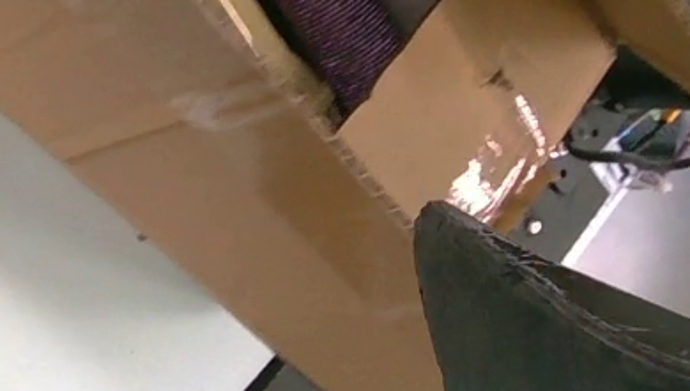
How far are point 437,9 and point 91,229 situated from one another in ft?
0.637

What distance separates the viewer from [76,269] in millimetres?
362

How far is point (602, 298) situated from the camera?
4.18 inches

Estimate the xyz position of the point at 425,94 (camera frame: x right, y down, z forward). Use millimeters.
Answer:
(29, -39, 301)

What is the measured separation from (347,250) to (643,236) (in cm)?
43.4

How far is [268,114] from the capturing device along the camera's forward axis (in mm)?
197

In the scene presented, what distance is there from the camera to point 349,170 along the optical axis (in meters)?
0.204

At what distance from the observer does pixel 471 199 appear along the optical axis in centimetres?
32.8

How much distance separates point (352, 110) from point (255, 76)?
0.323 feet

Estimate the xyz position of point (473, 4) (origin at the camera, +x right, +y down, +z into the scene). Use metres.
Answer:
(0.049, -0.076, 0.308)

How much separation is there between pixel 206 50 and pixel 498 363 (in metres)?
0.105

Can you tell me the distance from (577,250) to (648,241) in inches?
3.03

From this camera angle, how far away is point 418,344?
0.268 m

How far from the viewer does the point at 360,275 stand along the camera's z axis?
0.245 m

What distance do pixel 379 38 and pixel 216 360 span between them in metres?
0.197

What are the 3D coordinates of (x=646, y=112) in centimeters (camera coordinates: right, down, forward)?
(21.1, -6.2, 59.0)

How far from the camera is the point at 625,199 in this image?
1.959 feet

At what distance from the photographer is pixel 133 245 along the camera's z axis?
37.9cm
